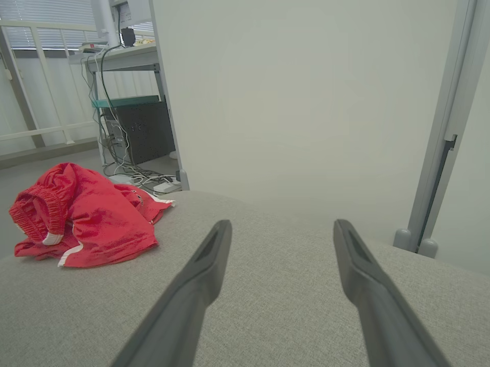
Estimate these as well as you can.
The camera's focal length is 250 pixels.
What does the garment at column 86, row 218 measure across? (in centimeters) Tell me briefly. It measures about 15.0 centimetres.
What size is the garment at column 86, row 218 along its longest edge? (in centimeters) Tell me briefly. I'd put the garment at column 86, row 218 at 21.9 centimetres.
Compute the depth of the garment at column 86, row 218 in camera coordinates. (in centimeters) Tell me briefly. It's roughly 37.4 centimetres from the lens.
